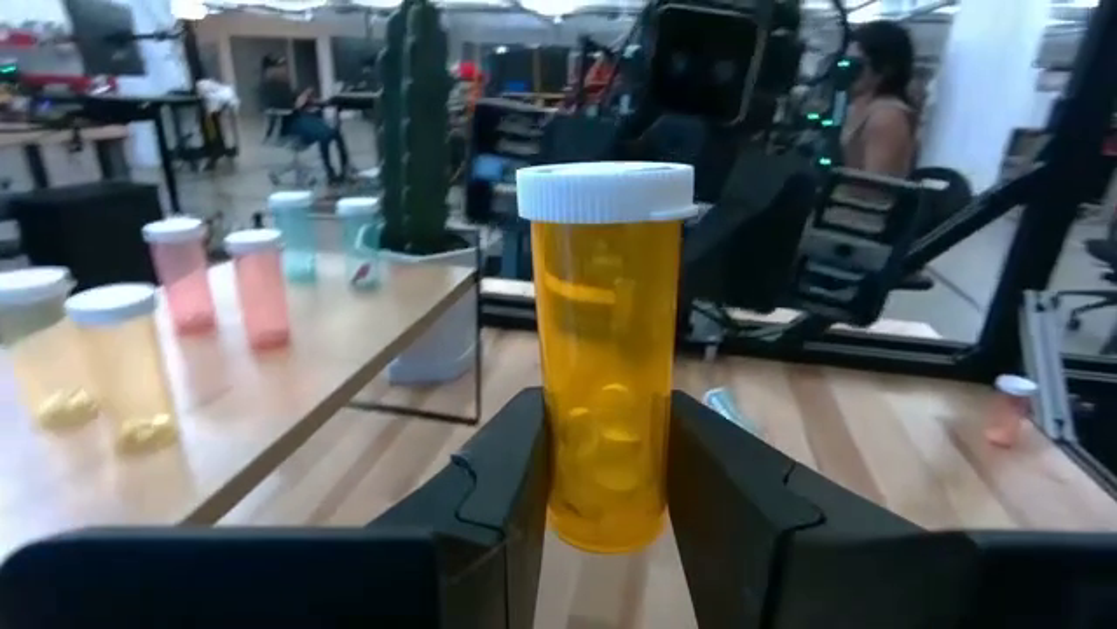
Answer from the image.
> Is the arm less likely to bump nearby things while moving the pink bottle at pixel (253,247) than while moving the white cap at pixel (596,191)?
No.
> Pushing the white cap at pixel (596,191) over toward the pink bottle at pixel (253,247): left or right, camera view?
Left.
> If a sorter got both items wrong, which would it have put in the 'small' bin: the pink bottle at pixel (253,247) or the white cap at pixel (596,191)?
The pink bottle.
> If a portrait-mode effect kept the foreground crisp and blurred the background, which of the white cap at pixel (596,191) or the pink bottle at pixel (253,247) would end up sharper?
The white cap.
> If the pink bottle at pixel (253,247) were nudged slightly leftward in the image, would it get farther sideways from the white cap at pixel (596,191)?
Yes.
